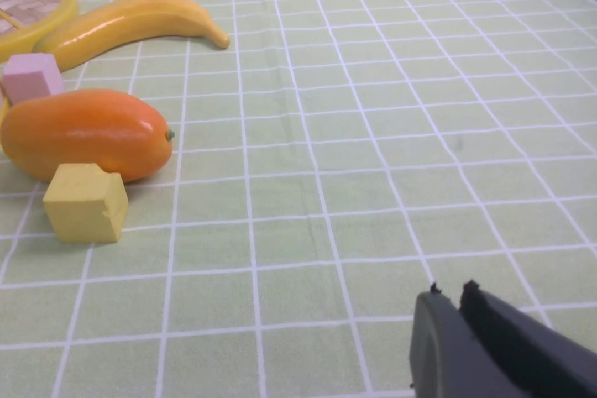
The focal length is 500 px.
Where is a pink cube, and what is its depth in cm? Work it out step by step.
Position in the image: (33, 80)
Endpoints: (2, 83), (58, 68)
Size in pixels = √((58 - 2)² + (83 - 68)²) = 58 px
Real size ≈ 4.7 cm
Depth = focal length × real size / size in pixels = 500 × 4.7 / 58 = 40.5 cm
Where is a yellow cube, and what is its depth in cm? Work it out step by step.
Position in the image: (84, 200)
Endpoints: (43, 203), (128, 203)
Size in pixels = 128 - 43 = 85 px
Real size ≈ 5.4 cm
Depth = focal length × real size / size in pixels = 500 × 5.4 / 85 = 31.8 cm
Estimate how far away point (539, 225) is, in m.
0.313
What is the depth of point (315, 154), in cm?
37.2
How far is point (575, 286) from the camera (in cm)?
27.9
